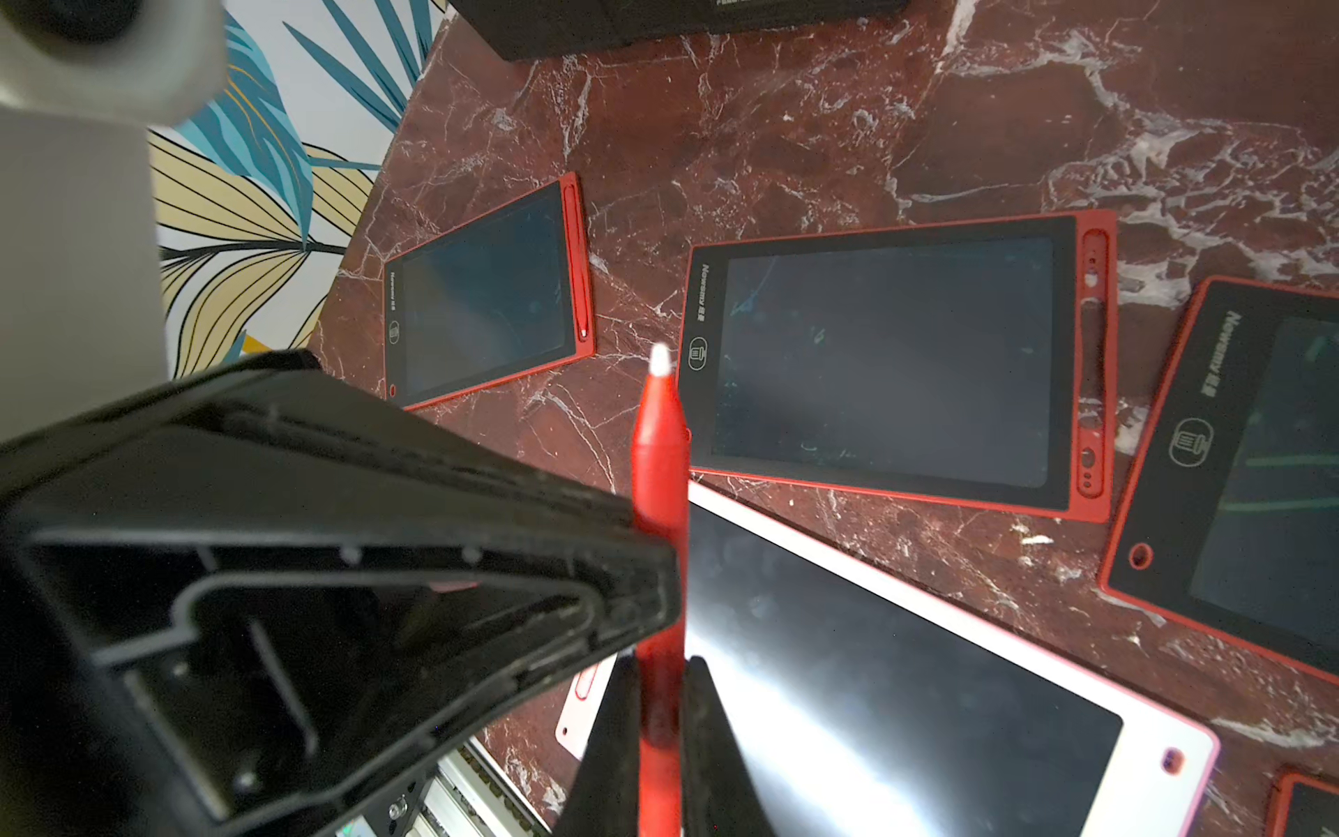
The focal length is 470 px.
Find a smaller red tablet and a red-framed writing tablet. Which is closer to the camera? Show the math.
Smaller red tablet: at (486, 291), depth ~ 39.8 cm
Red-framed writing tablet: at (891, 363), depth ~ 26.5 cm
Comparison: 26.5 < 39.8
Closer: red-framed writing tablet
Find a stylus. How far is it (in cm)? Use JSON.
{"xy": [659, 449], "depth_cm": 7.4}
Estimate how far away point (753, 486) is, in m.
0.291
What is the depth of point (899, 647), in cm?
24.5
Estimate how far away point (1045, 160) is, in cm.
24.8
